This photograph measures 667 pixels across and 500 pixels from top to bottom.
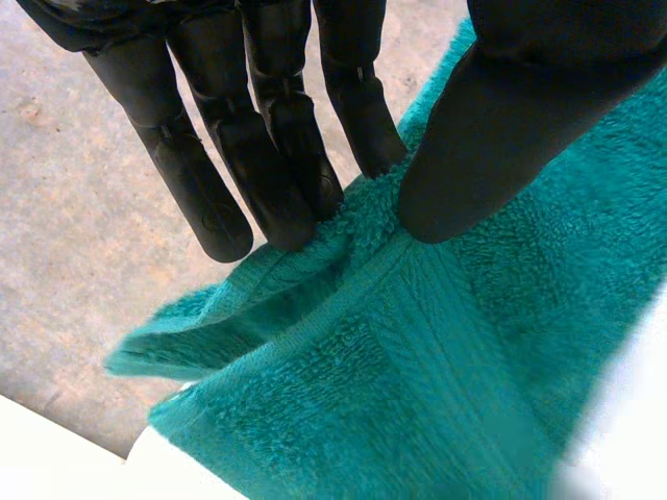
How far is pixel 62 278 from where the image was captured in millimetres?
567

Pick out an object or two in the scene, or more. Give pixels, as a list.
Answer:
- towel (427, 355)

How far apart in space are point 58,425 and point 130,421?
9.6 cm

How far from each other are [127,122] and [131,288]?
0.238 meters

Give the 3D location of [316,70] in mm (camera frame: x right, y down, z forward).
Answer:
(-29, -293, 651)

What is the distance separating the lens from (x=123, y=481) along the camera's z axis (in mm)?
572

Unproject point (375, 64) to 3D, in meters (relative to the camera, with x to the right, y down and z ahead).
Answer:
(0.070, -0.320, 0.688)

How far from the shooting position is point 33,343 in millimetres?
569

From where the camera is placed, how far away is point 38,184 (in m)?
0.537

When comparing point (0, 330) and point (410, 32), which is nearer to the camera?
point (0, 330)

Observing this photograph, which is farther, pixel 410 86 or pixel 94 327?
pixel 410 86

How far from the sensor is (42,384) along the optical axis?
583 mm

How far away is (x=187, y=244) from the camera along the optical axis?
2.047 feet

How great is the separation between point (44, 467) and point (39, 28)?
0.548m

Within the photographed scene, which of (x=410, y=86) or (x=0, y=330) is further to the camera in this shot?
(x=410, y=86)

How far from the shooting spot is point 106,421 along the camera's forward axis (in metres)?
0.627

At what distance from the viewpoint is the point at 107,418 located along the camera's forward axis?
0.627 meters

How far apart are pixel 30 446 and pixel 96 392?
0.106 meters
